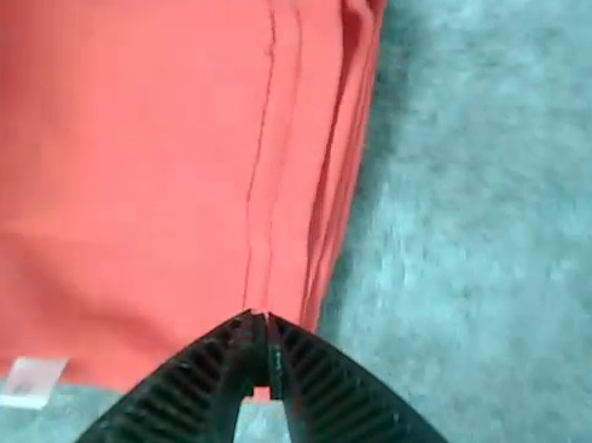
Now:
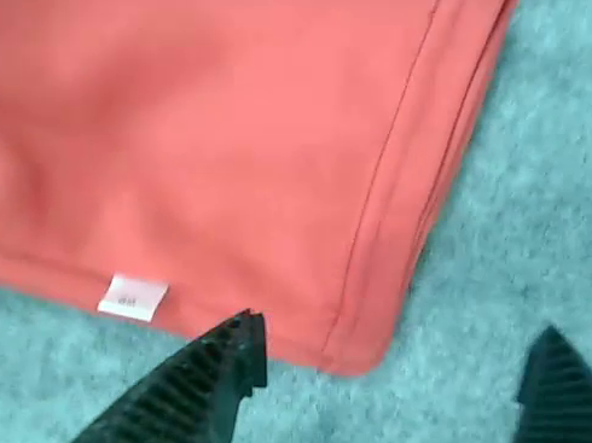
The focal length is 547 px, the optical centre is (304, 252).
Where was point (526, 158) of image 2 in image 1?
[443, 171]
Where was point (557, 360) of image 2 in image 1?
on the gripper
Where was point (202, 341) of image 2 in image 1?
on the gripper
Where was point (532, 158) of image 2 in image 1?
[451, 170]
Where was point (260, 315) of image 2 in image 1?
on the gripper
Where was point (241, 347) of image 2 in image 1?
on the gripper
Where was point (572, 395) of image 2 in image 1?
on the gripper
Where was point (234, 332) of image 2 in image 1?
on the gripper
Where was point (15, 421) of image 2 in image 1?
out of view
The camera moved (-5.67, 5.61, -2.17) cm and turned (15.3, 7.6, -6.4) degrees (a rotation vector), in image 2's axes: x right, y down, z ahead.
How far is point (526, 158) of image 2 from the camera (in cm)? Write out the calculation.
Same point in image 1: (443, 171)
Lens distortion: small
With the camera's turn undone = (443, 171) rotated by (-15.3, -7.6, 6.4) degrees = (367, 330)
Disparity in y = 330 − 158 = 172 px
Pixels from centre = 330 − 252 = 78 px
Depth = (focal length × move down − pixels from centre × move ahead) ÷ disparity = (547 × 5.61 − 78 × (-2.17)) ÷ 172 = (3068.67 − (-169.26)) ÷ 172 = 3237.93 ÷ 172 = 18.8 cm
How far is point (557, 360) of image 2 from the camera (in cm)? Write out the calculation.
Same point in image 1: it moves with the camera, so can't triangulate
Depth by eye ≈ 10.9 cm
